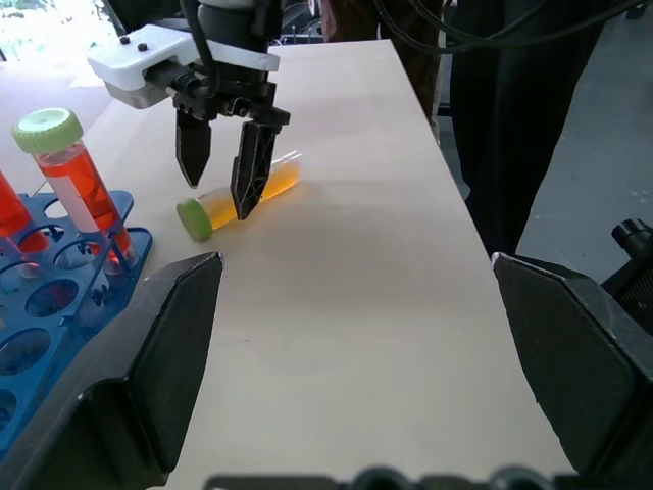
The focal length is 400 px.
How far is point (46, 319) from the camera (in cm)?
23.0
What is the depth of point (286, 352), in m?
0.258
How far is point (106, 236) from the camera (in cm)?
28.6
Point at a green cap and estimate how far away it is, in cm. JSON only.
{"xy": [46, 132], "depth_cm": 23.7}
